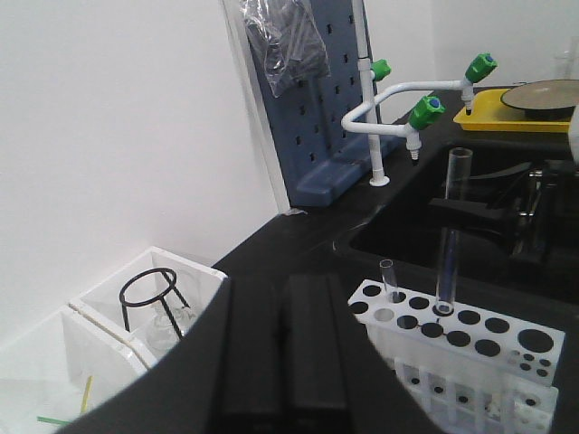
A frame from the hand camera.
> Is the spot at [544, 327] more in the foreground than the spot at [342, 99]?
Yes
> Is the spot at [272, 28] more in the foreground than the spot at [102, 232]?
No
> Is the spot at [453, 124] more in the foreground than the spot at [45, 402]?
No
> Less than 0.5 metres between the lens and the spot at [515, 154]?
No
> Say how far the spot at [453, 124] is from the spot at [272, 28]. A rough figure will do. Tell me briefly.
It's about 0.65 metres.
